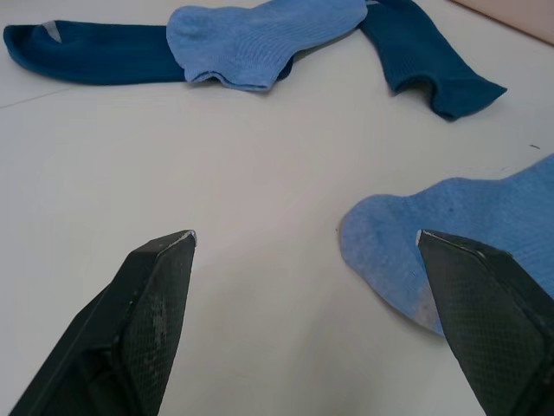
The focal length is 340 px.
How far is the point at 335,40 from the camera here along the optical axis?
31.1cm

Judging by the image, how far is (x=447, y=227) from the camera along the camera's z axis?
0.18 m

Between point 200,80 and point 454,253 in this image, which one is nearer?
point 454,253

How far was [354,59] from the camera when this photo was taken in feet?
0.95

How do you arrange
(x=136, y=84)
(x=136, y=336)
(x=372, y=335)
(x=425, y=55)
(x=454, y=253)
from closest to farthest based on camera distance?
(x=136, y=336), (x=454, y=253), (x=372, y=335), (x=136, y=84), (x=425, y=55)

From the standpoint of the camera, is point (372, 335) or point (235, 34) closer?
point (372, 335)

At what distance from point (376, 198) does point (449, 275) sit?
0.10m

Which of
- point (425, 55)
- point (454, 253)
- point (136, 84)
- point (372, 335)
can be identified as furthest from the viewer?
point (425, 55)

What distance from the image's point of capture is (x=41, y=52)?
0.755 ft

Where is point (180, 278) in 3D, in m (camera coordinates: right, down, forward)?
(-0.025, 0.019, 0.088)

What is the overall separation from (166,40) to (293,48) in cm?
9.9

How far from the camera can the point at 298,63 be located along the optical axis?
27.6 cm

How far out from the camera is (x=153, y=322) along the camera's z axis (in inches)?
2.67

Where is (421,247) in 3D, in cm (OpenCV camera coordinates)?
(4.5, 1.3, 10.5)

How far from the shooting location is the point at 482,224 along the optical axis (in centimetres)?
18.2

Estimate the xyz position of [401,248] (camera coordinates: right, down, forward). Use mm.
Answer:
(61, 20, 165)

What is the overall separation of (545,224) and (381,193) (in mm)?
93

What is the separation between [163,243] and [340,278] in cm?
9.7

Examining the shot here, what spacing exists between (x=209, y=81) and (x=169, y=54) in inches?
1.59

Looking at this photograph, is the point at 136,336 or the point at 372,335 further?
the point at 372,335

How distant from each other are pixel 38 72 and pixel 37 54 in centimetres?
1.5

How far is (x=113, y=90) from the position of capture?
22.8 cm

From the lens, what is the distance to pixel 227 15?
10.96 inches
